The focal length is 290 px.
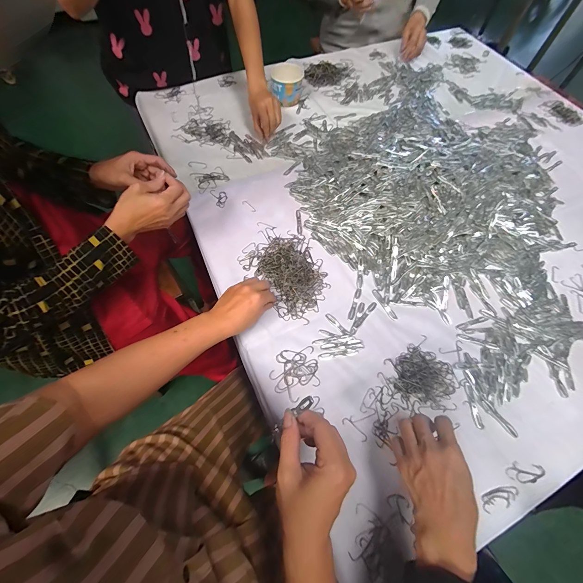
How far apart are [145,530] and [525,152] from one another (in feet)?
3.531

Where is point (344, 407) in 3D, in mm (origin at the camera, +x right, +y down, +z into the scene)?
(85, 184, 459)

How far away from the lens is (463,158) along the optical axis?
641 mm

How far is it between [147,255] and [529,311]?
810 mm

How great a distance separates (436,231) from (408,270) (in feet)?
0.319

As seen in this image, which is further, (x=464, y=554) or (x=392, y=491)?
(x=392, y=491)

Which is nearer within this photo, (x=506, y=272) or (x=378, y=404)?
(x=378, y=404)

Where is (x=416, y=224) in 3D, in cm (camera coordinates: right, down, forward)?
(24.9, -13.5, 57.7)

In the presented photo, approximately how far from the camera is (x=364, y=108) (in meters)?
0.844

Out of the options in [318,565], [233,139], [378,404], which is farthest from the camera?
[233,139]

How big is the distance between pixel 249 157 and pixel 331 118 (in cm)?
27.8

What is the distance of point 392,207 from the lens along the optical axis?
1.986ft

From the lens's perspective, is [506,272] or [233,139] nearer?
[506,272]

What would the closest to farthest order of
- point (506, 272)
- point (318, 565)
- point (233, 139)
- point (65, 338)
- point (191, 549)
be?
point (318, 565) < point (191, 549) < point (65, 338) < point (506, 272) < point (233, 139)

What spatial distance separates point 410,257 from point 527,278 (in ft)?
0.793

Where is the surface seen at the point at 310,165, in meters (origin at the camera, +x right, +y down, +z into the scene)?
(0.047, -0.307, 0.705)

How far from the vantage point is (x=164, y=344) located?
0.402 meters

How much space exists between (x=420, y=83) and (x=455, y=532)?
3.589 ft

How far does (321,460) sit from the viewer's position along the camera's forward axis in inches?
10.23

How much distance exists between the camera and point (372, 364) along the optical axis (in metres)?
0.494

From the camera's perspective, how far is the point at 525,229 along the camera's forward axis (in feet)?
2.047

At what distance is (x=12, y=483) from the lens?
0.228m

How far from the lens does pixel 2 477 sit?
0.221m
